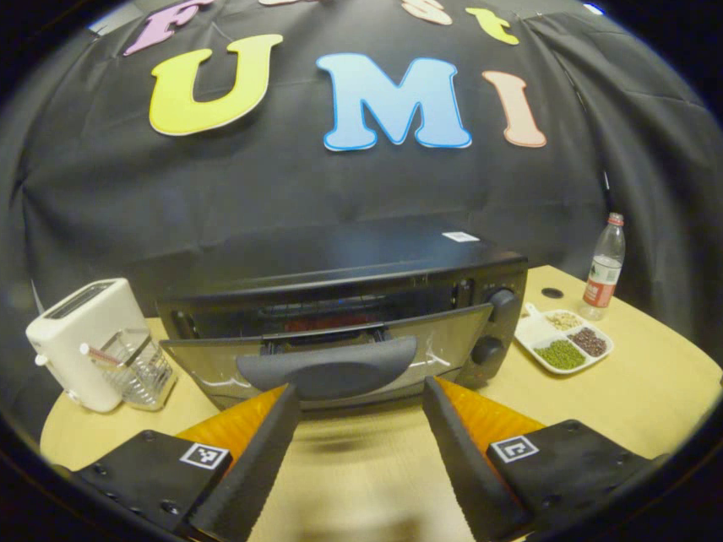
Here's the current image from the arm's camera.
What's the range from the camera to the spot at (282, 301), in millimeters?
about 204 mm
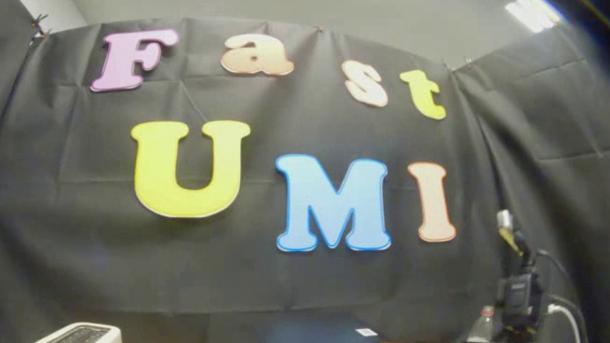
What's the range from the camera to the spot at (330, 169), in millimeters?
about 988 mm
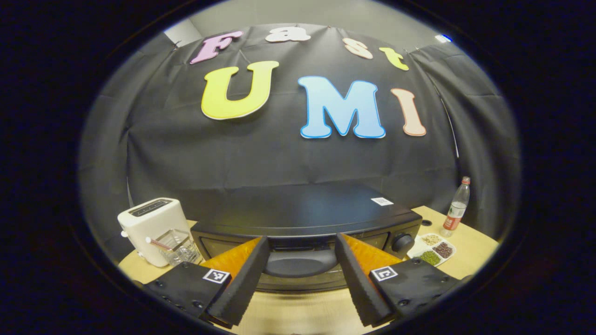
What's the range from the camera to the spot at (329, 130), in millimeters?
about 547 mm
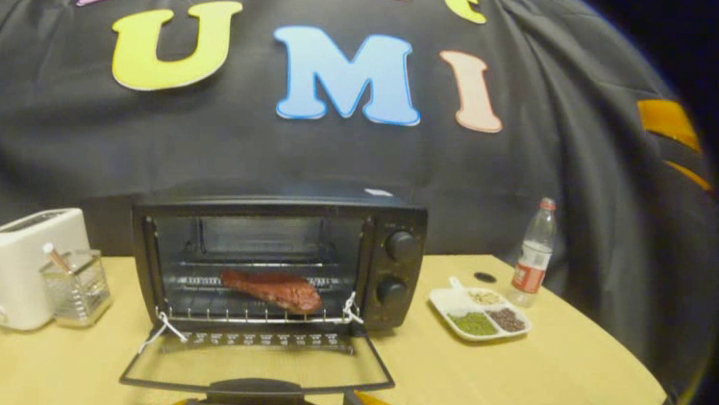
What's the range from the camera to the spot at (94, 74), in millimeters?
about 504 mm
